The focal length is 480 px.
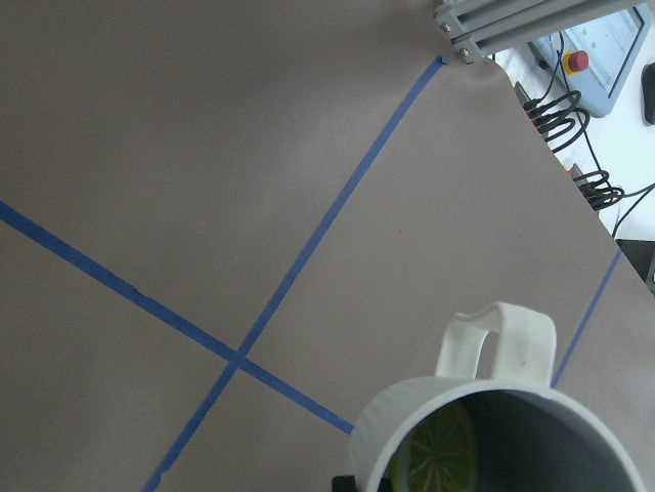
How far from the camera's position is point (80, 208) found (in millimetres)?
329

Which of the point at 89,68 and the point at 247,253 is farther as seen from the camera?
the point at 247,253

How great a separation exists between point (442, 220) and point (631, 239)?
571mm

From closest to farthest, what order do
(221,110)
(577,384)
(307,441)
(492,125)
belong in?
(221,110), (307,441), (492,125), (577,384)

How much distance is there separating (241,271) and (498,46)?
12.75 inches

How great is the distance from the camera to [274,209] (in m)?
0.402

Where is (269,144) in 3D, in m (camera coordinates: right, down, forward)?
(-0.048, -0.087, 0.395)

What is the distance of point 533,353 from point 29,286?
310 millimetres

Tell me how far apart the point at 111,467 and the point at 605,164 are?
0.838 m

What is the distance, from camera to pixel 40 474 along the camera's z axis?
0.328 metres

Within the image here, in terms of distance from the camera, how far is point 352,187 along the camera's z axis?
43.8 cm

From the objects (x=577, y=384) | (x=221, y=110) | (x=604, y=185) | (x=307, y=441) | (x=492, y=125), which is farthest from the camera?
(x=604, y=185)

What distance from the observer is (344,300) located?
1.454ft

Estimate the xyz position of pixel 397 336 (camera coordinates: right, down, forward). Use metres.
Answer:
(0.070, 0.088, 0.478)

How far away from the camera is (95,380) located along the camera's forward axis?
342 millimetres

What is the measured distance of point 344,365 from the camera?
44.8 cm

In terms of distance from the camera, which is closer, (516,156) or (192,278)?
(192,278)

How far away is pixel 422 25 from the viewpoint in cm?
46.3

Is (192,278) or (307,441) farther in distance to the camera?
(307,441)

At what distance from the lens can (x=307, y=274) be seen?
1.384 feet

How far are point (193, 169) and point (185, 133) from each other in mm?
27

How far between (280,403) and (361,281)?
132 mm

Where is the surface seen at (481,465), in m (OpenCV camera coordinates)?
(0.066, 0.094, 0.206)
